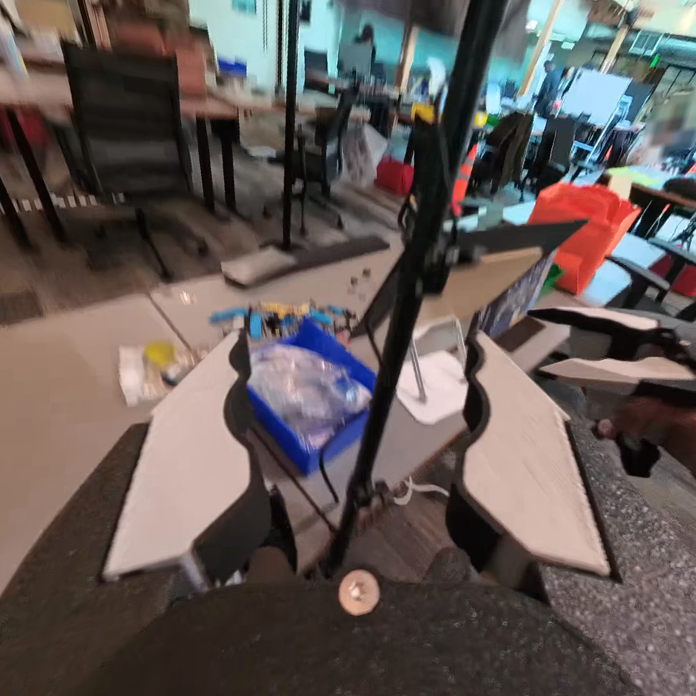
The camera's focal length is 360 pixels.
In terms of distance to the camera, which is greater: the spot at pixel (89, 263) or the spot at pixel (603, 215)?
the spot at pixel (89, 263)
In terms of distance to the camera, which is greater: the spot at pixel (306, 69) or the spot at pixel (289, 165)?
the spot at pixel (306, 69)
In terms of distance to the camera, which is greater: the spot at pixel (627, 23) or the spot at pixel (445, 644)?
the spot at pixel (627, 23)
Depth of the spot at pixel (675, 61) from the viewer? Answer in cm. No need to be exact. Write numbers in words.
four hundred eighty-three centimetres
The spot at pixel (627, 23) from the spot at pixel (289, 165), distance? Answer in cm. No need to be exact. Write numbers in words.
six hundred eighteen centimetres
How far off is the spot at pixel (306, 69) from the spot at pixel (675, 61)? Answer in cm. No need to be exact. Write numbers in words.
five hundred nine centimetres
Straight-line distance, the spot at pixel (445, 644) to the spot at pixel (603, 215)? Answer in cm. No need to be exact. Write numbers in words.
one hundred forty-nine centimetres
